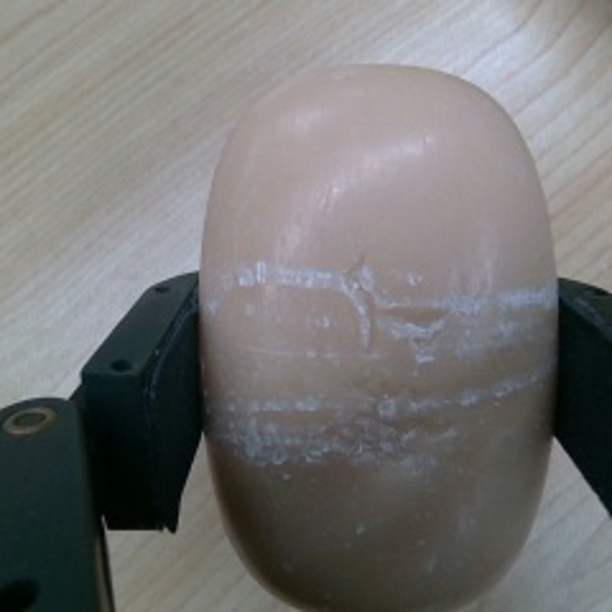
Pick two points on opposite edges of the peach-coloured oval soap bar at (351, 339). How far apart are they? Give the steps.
Real size ≈ 5.2 cm
Opposite edges: (202, 339), (554, 339)
Size in pixels = 554 − 202 = 352 px
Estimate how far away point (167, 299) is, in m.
0.089
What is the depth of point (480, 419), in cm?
7.6
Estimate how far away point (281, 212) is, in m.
0.076
